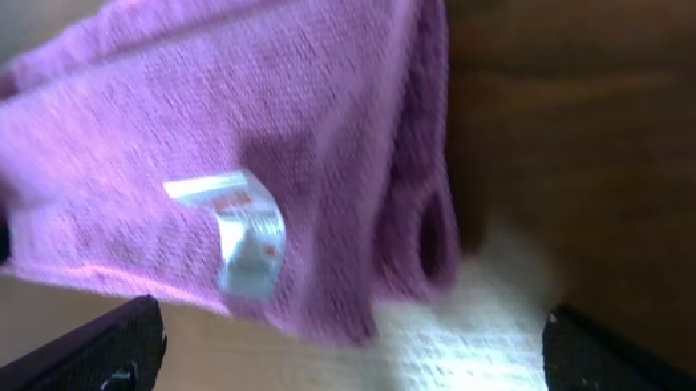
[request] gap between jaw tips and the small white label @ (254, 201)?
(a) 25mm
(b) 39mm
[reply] (b)
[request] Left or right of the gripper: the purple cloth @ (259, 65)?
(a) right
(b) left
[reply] (b)
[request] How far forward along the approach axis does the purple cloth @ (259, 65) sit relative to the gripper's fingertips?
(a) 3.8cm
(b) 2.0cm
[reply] (a)
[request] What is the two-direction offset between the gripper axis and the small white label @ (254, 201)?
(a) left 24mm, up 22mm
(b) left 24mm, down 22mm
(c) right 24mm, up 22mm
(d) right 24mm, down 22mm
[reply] (a)
